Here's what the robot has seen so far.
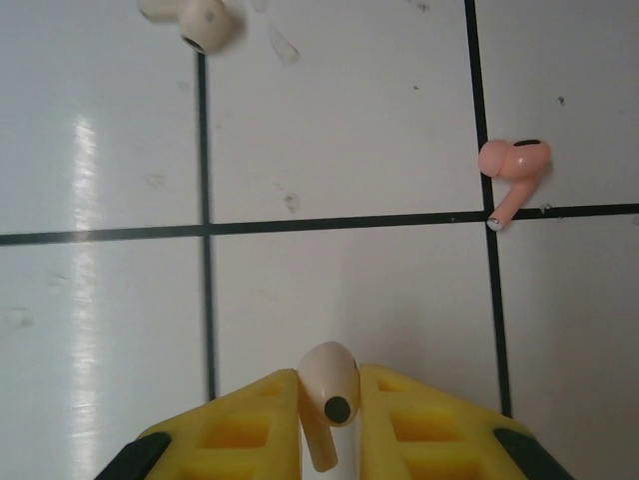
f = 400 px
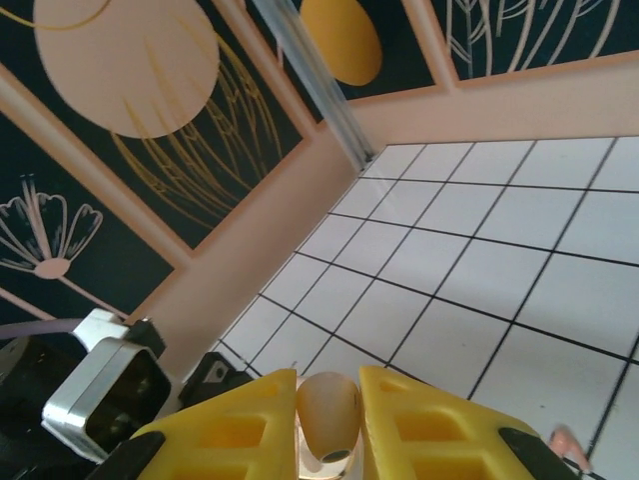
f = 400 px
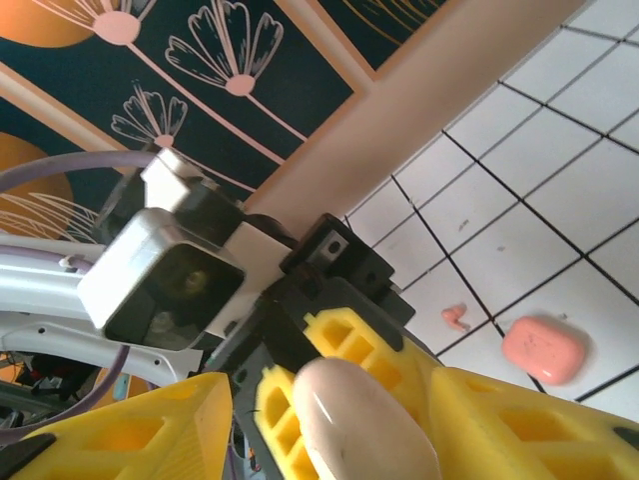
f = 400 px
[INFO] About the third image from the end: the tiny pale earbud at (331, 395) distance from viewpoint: 77 millimeters
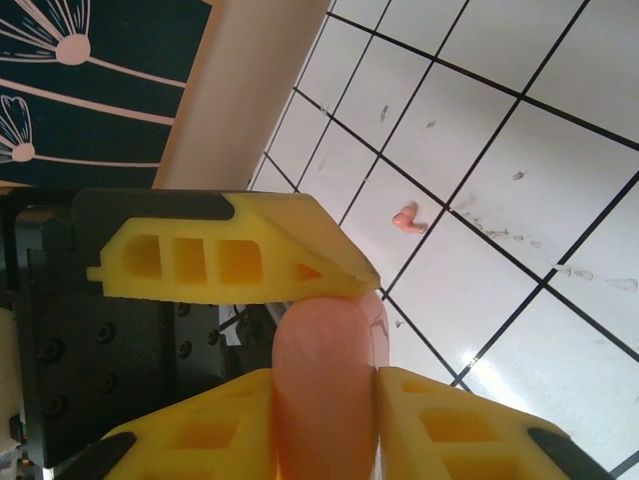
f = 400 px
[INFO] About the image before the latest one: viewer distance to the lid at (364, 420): 77 millimeters
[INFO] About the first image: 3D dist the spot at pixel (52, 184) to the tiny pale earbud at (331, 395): 121 millimeters
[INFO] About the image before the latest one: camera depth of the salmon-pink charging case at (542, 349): 326 millimeters
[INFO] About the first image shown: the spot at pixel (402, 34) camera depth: 144 millimeters
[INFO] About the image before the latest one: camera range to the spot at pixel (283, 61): 575 millimeters
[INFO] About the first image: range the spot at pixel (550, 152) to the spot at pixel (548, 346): 67 millimeters
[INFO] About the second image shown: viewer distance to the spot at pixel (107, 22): 563 millimeters
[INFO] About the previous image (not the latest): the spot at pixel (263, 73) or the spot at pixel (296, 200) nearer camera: The spot at pixel (263, 73)
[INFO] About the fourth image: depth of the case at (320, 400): 78 millimeters
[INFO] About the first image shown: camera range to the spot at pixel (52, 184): 135 millimeters
